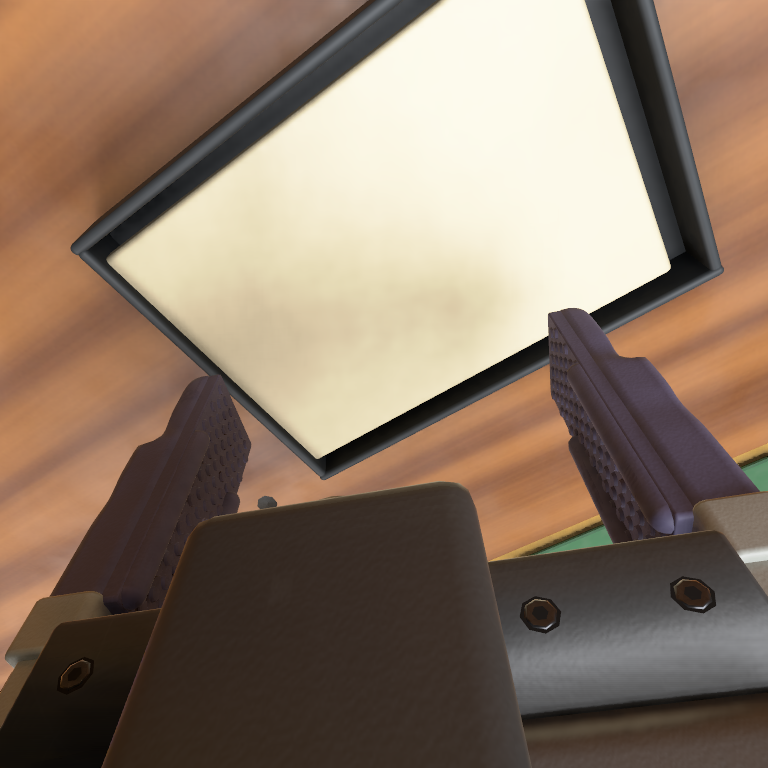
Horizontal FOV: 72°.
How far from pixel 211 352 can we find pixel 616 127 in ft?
0.510

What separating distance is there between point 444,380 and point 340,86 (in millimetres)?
111

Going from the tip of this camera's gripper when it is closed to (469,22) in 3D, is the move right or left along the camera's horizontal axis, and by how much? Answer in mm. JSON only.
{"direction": "right", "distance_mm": 22}

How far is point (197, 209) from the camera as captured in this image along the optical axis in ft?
0.547

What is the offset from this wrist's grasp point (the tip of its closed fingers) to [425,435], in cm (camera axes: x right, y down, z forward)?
(1.9, 2.6, 10.4)

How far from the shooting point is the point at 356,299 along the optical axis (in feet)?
0.622

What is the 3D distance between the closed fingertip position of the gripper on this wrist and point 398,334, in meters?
0.046

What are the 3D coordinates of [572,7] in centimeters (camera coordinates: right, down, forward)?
(5.1, -10.1, 14.2)

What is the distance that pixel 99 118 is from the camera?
0.554 ft

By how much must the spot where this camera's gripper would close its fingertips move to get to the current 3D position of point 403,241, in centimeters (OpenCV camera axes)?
(0.5, -4.8, 2.0)

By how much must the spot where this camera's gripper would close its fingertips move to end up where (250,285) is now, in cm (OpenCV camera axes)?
(-4.8, -3.4, 2.5)

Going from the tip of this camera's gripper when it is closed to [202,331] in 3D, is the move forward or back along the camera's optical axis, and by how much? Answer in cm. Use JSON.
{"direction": "forward", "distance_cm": 3.5}

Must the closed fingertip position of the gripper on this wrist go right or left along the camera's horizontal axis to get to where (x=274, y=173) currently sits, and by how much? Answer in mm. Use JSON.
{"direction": "left", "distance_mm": 35}

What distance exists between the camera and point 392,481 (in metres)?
0.280

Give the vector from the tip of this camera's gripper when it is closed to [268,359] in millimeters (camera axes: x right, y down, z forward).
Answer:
(-46, -9, 44)

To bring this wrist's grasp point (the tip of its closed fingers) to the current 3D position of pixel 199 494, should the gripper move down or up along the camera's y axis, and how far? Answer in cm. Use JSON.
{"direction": "down", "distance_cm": 2.7}

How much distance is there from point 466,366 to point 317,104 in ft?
0.353

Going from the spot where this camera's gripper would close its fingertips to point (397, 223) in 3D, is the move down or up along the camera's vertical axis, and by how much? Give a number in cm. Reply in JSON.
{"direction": "up", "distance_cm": 5.3}

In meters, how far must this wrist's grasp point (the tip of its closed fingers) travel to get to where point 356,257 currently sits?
0.049

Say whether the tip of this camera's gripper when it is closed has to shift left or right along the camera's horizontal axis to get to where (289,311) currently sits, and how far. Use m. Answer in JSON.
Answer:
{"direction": "left", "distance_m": 0.035}
